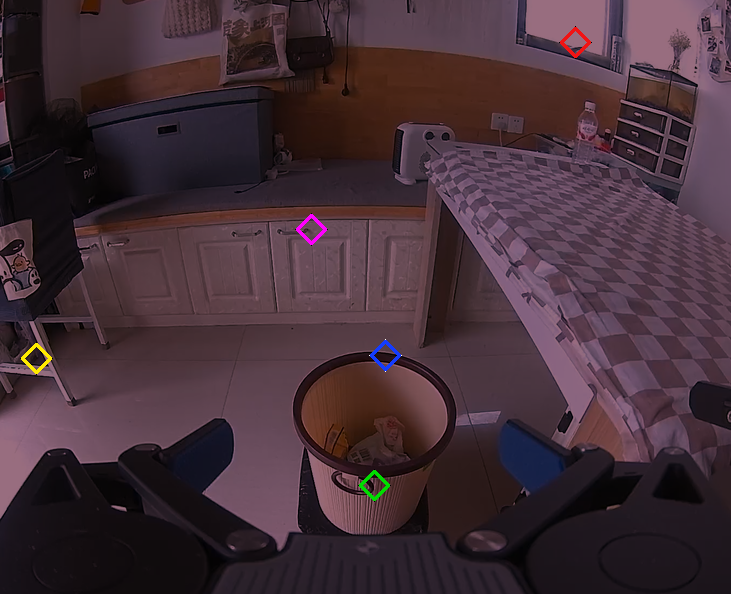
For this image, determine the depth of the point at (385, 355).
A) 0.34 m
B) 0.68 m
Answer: B) 0.68 m
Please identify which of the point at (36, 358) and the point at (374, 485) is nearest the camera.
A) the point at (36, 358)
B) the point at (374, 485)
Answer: B) the point at (374, 485)
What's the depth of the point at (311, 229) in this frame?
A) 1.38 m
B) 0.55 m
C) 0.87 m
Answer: A) 1.38 m
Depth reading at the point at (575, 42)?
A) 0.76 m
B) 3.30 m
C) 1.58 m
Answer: C) 1.58 m
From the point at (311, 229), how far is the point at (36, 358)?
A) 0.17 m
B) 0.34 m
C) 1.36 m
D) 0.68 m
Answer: C) 1.36 m
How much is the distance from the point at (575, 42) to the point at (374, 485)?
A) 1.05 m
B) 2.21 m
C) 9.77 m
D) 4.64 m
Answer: B) 2.21 m
